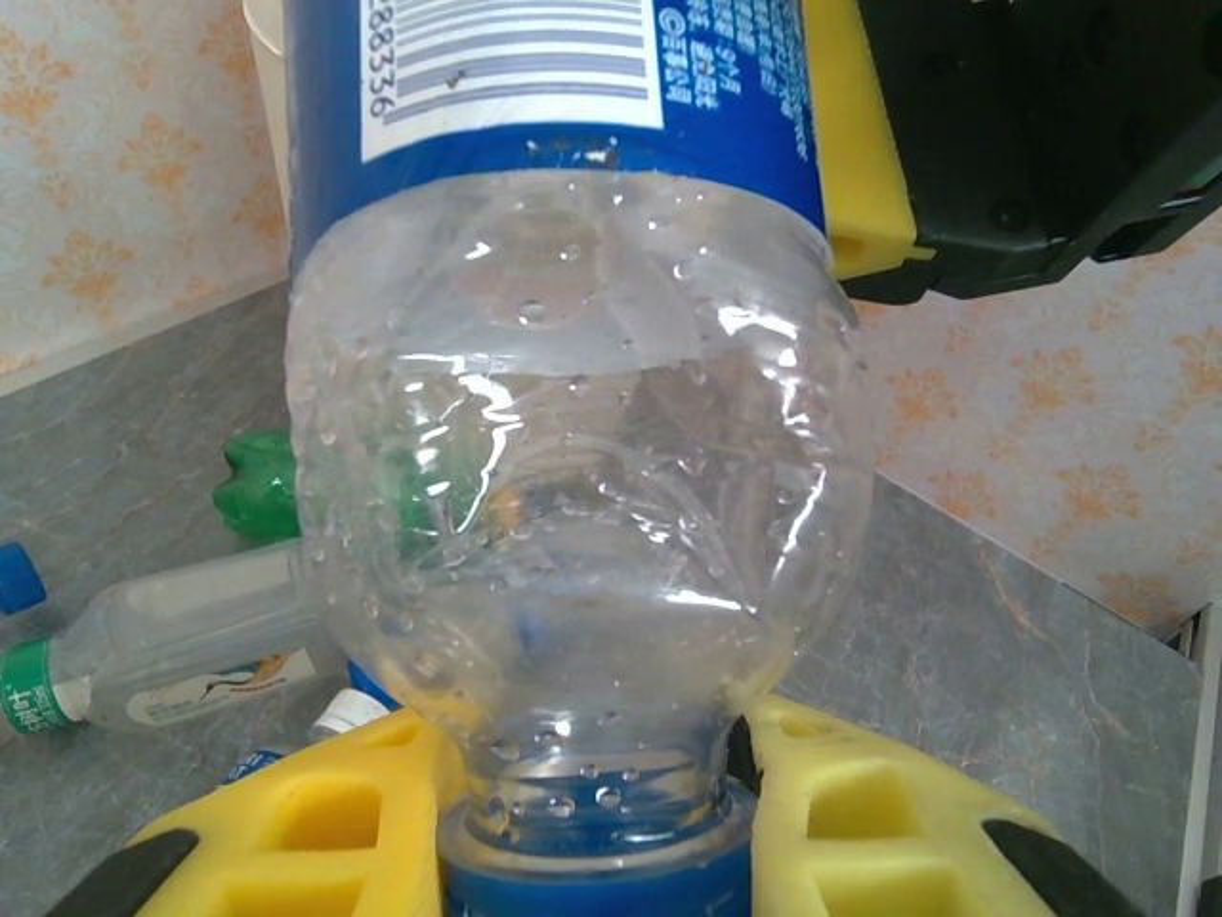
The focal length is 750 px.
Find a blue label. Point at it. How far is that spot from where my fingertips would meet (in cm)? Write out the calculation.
Where the fingertips would meet: pixel (611, 738), depth ≈ 9.4 cm
Blue label: pixel (413, 94), depth ≈ 6.7 cm
Ahead = object depth - fingertip depth = 6.7 - 9.4 = -2.7 cm
Right of the fingertips ≈ -1.8 cm
Down from the fingertips ≈ -6.7 cm
Total distance = √(ahead² + right² + down²) = √((-2.7)² + (-1.8)² + (-6.7)²) = 7.4 cm
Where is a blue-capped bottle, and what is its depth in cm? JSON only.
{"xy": [579, 402], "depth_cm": 6.5}
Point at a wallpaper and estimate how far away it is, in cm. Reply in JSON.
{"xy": [1054, 415], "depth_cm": 53.5}
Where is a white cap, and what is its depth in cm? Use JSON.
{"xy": [350, 707], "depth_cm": 32.8}
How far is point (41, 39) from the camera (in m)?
0.43
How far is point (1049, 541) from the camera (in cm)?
58.4
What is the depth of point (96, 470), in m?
0.45
